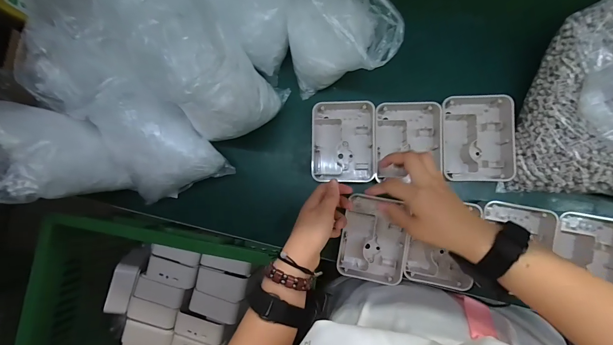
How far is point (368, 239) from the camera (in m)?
0.445
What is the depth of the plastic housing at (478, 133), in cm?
45.0
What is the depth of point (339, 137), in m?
0.459
